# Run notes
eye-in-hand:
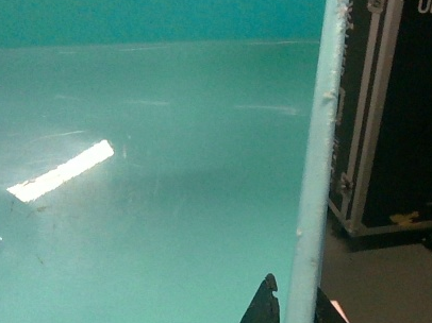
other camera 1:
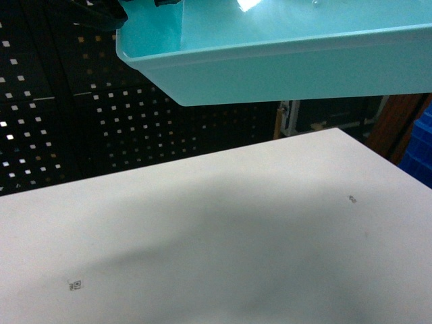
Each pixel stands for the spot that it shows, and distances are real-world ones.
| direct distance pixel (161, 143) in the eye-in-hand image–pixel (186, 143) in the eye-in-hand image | 1 centimeter. |
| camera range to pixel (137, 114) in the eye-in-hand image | 20 centimeters. |
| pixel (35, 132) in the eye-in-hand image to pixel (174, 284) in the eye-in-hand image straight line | 10 centimeters. |
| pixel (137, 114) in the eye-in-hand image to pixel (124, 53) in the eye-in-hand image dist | 3 centimeters. |
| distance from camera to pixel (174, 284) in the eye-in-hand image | 16 centimeters. |
